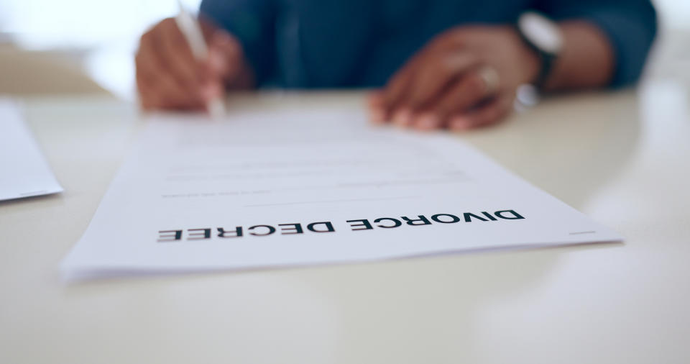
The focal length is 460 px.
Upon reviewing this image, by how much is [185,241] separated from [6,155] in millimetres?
272

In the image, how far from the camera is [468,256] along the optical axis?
0.24 m

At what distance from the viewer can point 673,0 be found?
6.53 ft

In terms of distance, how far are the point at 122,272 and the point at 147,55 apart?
0.58 metres

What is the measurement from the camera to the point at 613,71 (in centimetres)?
85

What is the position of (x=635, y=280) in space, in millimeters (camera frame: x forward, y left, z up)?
(218, -138, -47)

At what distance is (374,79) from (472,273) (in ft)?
2.77

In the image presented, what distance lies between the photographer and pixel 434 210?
0.29 metres

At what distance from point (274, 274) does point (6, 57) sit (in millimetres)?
947

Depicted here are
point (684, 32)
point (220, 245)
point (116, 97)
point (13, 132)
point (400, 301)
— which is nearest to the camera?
point (400, 301)

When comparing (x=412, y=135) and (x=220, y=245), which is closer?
(x=220, y=245)

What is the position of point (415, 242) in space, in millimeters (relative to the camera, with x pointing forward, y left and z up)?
(246, -38, -32)

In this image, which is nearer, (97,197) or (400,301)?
(400,301)

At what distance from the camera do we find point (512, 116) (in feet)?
2.14

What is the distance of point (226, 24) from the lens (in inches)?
39.3

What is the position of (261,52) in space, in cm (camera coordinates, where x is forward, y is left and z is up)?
(109, 20, 31)

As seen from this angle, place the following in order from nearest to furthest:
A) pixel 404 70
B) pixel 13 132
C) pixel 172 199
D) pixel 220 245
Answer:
pixel 220 245 → pixel 172 199 → pixel 13 132 → pixel 404 70

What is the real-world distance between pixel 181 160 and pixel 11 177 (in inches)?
4.9

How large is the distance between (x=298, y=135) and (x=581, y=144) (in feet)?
1.01

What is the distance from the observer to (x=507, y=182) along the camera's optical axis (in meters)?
0.35

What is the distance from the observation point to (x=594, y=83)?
2.76ft

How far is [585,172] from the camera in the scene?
39 cm
